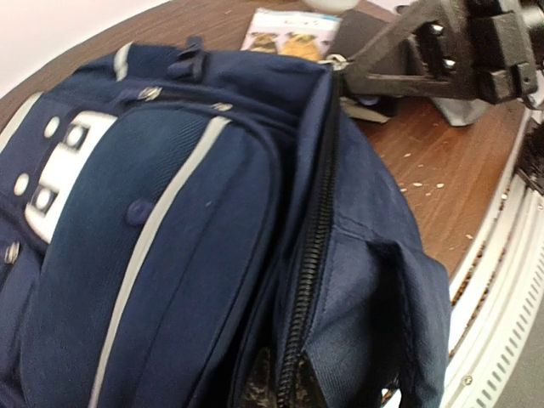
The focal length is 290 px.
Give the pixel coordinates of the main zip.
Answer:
(317, 246)

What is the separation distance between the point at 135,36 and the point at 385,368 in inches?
22.47

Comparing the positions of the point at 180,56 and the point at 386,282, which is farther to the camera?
the point at 180,56

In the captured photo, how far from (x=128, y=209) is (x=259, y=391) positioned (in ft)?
0.379

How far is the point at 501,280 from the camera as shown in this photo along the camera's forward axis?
248 mm

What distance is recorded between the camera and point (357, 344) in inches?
3.59

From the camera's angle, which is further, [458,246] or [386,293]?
[458,246]

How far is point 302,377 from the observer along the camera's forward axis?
2.83 inches

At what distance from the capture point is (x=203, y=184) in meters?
0.134

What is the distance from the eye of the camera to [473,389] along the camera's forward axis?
0.195 metres

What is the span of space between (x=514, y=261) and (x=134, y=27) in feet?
2.339

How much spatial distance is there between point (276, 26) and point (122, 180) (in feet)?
1.196

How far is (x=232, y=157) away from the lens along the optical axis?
0.449 feet

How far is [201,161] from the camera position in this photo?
0.454ft

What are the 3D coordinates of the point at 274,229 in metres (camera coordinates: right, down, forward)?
(-0.002, 0.007, 0.122)

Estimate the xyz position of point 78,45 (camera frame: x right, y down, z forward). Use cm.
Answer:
(-39.4, -32.9, 39.9)

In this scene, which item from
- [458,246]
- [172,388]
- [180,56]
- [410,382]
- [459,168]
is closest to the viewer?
[410,382]

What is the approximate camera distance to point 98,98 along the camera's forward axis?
0.211 m
